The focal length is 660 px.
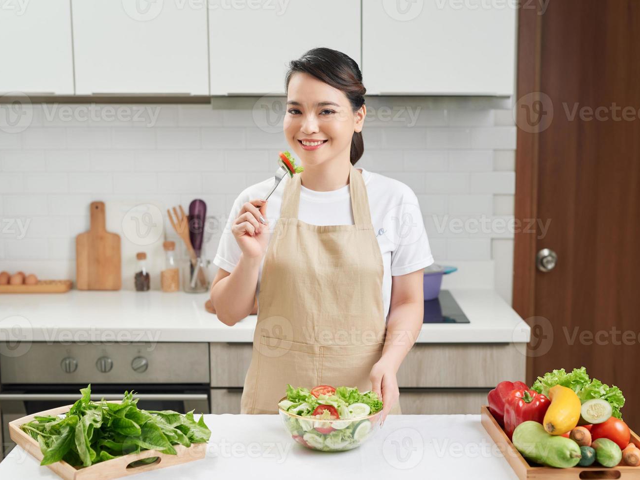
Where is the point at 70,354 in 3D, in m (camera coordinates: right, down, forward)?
(-0.89, 0.41, 2.34)

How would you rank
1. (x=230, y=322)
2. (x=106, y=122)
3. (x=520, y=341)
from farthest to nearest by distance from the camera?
(x=106, y=122)
(x=520, y=341)
(x=230, y=322)

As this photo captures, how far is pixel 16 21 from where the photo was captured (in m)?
2.45

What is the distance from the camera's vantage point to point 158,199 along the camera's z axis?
2.93m

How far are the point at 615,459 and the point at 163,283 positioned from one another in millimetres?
2101

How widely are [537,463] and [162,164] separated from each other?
2.15 metres

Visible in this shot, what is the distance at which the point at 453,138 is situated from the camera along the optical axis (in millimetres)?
2905

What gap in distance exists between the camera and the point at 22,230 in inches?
115

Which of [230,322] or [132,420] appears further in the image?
[230,322]

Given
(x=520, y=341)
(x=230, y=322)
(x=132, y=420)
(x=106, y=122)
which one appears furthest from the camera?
(x=106, y=122)

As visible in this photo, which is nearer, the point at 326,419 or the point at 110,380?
the point at 326,419

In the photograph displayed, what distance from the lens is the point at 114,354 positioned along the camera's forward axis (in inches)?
92.5

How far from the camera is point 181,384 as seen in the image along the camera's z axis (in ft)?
7.79

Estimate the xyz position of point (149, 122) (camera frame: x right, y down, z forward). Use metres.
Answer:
(-0.75, -0.52, 2.88)

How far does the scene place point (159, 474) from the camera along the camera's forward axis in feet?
4.02

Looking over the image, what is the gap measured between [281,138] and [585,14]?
4.59ft

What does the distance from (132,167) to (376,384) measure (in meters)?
1.79

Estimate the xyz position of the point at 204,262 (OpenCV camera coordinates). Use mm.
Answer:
(-508, 101, 2896)

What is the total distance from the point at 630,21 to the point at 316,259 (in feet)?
6.41

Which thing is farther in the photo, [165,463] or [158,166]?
[158,166]

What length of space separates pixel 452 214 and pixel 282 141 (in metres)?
0.82

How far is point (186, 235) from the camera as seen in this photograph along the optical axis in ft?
9.43

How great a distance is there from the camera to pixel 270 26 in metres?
2.46
